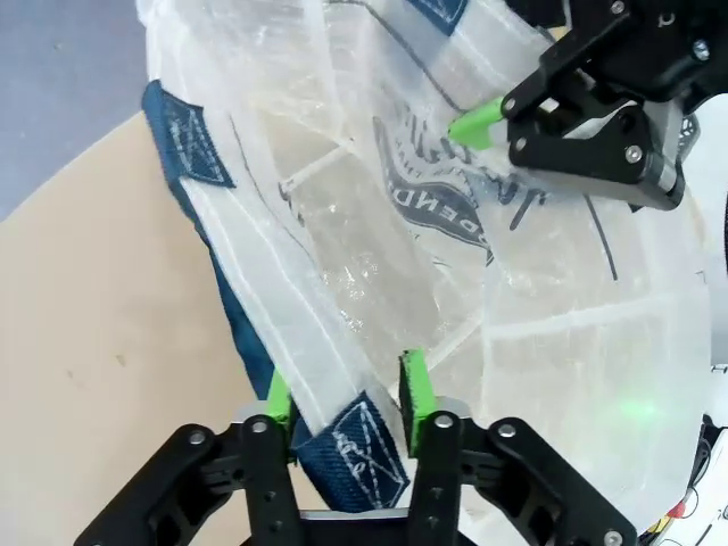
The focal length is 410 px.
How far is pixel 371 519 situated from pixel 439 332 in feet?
1.026

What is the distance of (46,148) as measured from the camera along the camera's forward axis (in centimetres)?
108.3

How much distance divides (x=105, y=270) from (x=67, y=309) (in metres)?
0.055

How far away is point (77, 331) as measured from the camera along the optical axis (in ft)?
1.042

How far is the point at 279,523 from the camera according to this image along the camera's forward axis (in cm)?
7.3

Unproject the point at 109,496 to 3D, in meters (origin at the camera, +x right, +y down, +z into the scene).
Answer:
(-0.248, 0.213, 0.309)

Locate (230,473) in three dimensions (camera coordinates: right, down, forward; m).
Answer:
(-0.035, 0.051, 0.096)

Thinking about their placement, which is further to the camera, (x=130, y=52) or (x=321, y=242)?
(x=130, y=52)

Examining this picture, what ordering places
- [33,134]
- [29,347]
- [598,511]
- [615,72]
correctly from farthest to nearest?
1. [33,134]
2. [29,347]
3. [615,72]
4. [598,511]

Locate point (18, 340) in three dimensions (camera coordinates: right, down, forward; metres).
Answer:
(-0.337, 0.061, 0.298)

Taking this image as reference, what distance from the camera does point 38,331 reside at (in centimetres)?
30.5

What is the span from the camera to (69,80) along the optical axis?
1.111m

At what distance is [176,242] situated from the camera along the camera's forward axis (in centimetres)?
34.9

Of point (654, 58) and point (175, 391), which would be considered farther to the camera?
point (175, 391)

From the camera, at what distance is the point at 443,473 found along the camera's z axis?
0.289 ft

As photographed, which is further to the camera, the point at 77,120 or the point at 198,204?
the point at 77,120

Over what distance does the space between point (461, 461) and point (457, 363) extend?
29.3 centimetres

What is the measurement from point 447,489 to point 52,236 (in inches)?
15.90

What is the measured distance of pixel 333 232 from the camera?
1.250 feet

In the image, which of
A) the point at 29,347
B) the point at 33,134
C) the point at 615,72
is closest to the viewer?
the point at 615,72

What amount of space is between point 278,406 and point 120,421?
1.011 feet

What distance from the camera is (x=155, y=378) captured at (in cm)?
33.4

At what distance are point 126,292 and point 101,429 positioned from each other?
0.439 ft
